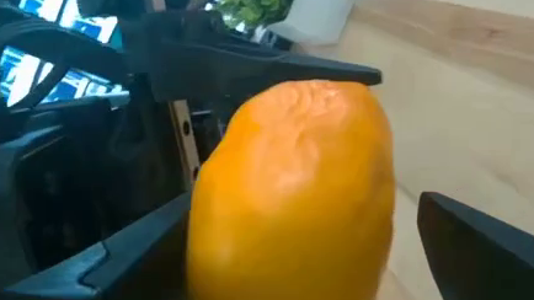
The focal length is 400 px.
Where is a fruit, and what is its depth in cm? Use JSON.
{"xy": [294, 192], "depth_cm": 7.4}
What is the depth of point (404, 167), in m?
0.28
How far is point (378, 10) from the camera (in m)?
0.39
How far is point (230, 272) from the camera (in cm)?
7.3
